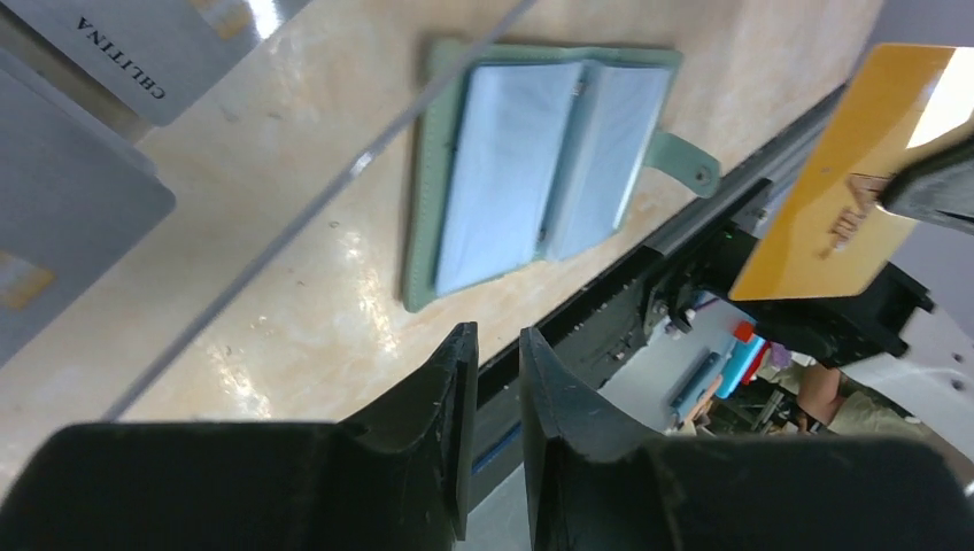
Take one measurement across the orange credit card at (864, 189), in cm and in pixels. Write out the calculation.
True size ≈ 8.1 cm
Opposite edges: (801, 298), (947, 48)
Size in the image = √((947 - 801)² + (298 - 48)²) = 290 px
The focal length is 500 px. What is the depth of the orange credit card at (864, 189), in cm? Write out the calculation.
Depth = focal length · true size / size in the image = 500 · 8.1 / 290 = 14.0 cm
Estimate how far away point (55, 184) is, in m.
0.077
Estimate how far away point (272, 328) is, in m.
0.166
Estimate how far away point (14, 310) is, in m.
0.082
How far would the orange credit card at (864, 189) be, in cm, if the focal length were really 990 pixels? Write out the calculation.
Depth = focal length · true size / size in the image = 990 · 8.1 / 290 = 27.7 cm
